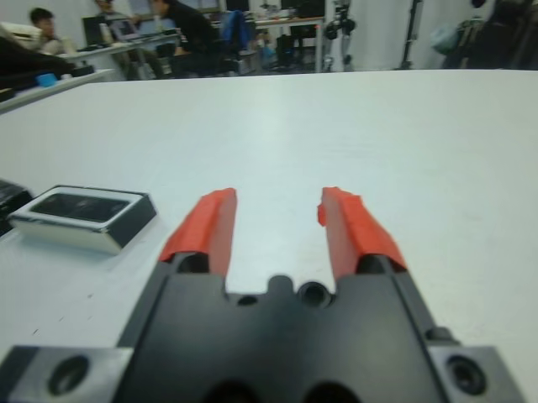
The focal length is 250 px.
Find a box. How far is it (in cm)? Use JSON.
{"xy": [50, 230], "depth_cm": 18.6}
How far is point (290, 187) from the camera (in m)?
0.228
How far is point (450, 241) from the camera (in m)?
0.161
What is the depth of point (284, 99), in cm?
44.6
